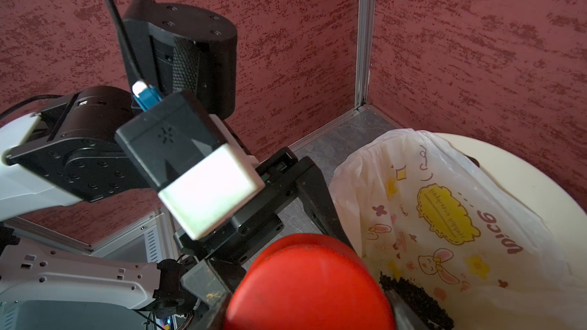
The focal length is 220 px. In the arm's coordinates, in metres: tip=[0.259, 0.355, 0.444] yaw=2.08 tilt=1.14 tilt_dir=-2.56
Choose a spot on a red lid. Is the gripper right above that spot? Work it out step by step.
Red lid: pixel (311, 313)
Spot straight below the gripper: (307, 308)
Error right in the picture: about 0.004 m
Error up in the picture: about -0.006 m
Picture right, in the arm's axes = (cos(yaw), sin(yaw)) = (cos(2.08), sin(2.08)) = (-0.487, 0.873)
Picture up, in the arm's axes = (-sin(yaw), cos(yaw)) = (-0.873, -0.487)
Move = error right * picture right + error up * picture up = 0.004 * (-0.487, 0.873) + (-0.006) * (-0.873, -0.487) = (0.003, 0.006) m
Goal = tip + move = (0.259, 0.355) + (0.003, 0.006) = (0.262, 0.361) m
Length of the move = sqrt(0.003^2 + 0.006^2) = 0.007 m
Lined up (within 0.02 m)? 0.007 < 0.02, so yes
